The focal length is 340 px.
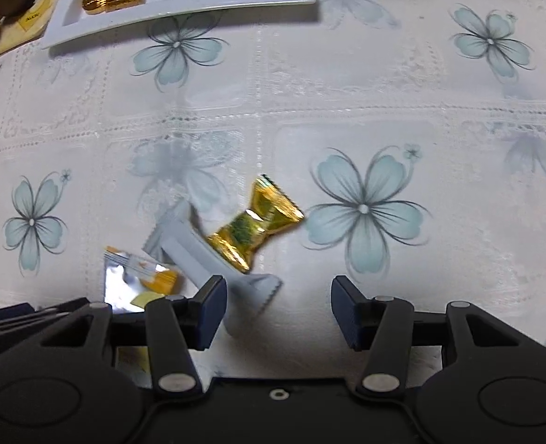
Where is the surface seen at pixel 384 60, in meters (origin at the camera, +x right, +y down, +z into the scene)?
(0.077, -0.111, 0.214)

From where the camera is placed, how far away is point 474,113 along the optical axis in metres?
0.201

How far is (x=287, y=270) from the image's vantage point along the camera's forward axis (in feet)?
0.651

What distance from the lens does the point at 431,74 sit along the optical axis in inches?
8.20

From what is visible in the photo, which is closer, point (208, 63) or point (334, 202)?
point (334, 202)

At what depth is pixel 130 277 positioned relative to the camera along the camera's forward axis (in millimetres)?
186

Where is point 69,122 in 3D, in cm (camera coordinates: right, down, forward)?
(-16.2, -7.6, 23.3)

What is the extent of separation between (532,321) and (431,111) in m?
0.157

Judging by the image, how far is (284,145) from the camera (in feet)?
0.692

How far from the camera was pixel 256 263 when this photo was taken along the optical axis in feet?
0.659

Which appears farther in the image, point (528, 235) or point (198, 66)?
point (198, 66)

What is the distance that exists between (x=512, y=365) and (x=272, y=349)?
0.498 feet

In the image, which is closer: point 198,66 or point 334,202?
point 334,202

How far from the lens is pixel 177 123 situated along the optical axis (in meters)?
0.221

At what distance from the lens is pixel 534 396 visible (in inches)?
1.77

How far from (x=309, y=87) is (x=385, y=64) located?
5.7 cm

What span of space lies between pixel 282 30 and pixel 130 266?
19.1 centimetres

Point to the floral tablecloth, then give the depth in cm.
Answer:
(366, 89), 21.1 cm
